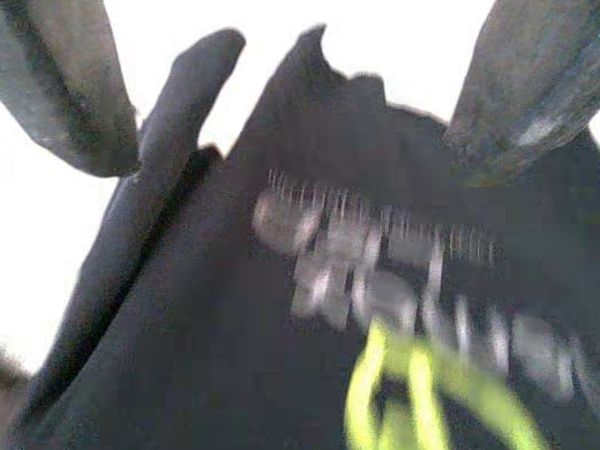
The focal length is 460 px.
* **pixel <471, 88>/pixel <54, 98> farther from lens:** Pixel <471, 88>
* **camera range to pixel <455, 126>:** 0.095 meters
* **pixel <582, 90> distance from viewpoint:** 0.064 meters
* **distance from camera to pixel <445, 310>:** 0.200 meters
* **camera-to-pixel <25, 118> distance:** 0.068 meters
